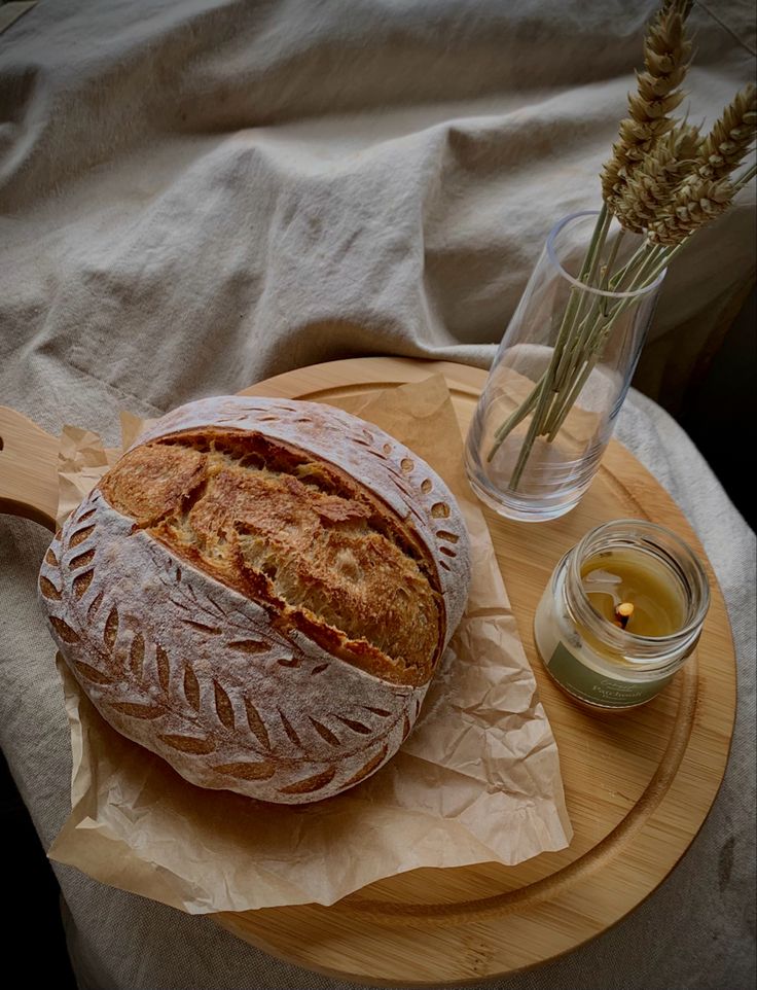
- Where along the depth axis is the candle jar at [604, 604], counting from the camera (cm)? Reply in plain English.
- In this image, the depth of the candle jar at [604, 604] is roughly 62.8 cm.
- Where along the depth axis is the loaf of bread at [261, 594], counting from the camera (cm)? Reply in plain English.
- In this image, the depth of the loaf of bread at [261, 594] is roughly 56.3 cm.
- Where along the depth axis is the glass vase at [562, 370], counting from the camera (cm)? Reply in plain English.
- In this image, the depth of the glass vase at [562, 370] is roughly 60.7 cm.
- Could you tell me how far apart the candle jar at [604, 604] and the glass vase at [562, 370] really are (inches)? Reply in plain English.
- The distance from the candle jar at [604, 604] to the glass vase at [562, 370] is 4.6 in.
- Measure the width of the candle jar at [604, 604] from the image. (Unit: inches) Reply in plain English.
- The true width of the candle jar at [604, 604] is 3.0 in.
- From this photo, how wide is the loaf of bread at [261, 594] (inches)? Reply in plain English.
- Measured across, the loaf of bread at [261, 594] comes to 7.5 in.
